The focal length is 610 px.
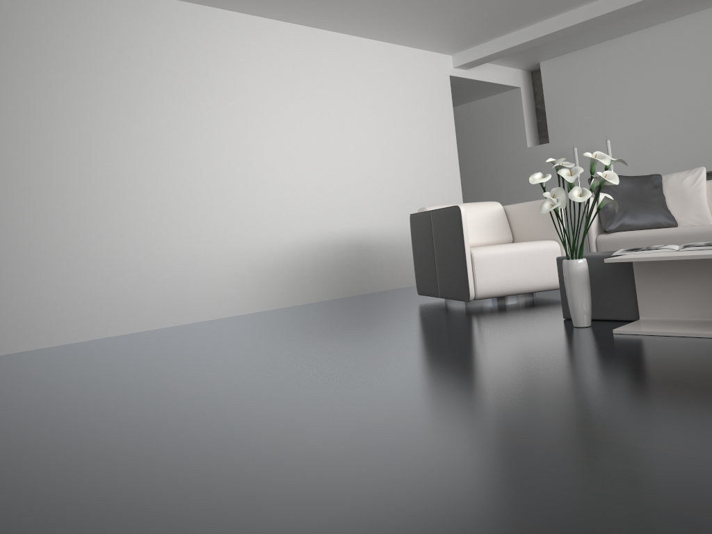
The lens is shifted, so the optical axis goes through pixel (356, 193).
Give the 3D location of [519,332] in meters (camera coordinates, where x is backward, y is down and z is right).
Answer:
(-2.83, 0.64, 0.75)

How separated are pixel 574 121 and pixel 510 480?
6685 millimetres

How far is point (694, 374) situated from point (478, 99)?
6.80 meters

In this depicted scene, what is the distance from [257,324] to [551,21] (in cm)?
412

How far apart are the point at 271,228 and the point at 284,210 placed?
0.21m

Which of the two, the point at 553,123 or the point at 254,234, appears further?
the point at 553,123

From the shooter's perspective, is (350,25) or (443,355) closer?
(443,355)

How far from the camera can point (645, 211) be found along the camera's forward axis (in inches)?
177

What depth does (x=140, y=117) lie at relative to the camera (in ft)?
14.7

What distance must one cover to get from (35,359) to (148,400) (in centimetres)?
165

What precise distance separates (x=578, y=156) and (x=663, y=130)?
39.4 inches

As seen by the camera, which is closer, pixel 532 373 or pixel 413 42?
pixel 532 373

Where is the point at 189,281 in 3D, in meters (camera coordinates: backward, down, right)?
(-4.58, 0.66, -1.25)

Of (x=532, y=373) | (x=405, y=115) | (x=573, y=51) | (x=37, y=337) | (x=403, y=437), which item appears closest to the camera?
(x=403, y=437)

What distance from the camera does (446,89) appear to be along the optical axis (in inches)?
269

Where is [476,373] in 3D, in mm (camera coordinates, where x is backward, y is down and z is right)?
(-2102, 616, 414)

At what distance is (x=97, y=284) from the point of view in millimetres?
4151

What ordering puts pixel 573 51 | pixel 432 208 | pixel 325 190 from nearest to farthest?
pixel 432 208, pixel 325 190, pixel 573 51

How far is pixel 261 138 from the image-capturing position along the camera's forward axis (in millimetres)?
5156

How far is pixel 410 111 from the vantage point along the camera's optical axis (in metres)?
6.41

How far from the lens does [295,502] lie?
1170mm

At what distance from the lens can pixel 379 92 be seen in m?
6.15

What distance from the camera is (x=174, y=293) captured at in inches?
177
